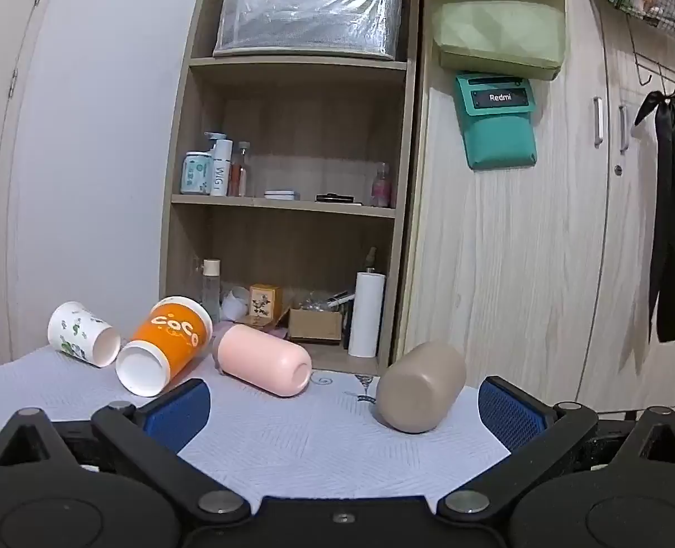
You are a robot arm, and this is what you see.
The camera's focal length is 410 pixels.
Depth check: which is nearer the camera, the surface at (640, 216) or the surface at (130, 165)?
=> surface at (640, 216)
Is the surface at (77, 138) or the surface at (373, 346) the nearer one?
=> surface at (373, 346)
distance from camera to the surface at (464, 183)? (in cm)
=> 70.2
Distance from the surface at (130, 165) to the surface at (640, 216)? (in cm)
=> 137.8
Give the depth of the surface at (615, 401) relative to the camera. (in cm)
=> 72.4
